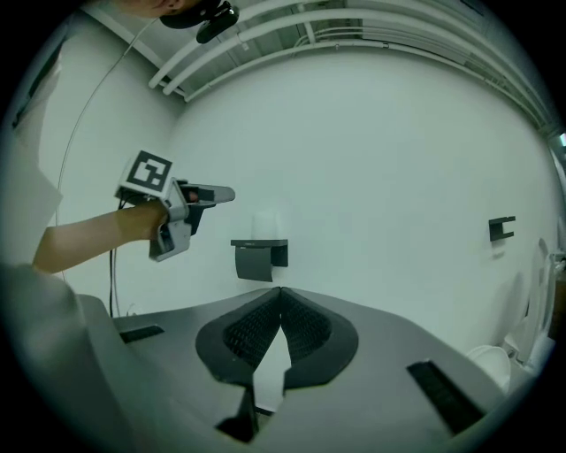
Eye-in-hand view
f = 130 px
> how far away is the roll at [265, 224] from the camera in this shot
45.0 cm
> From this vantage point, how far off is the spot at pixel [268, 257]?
37.5 cm
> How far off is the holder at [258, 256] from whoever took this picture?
38.6 cm
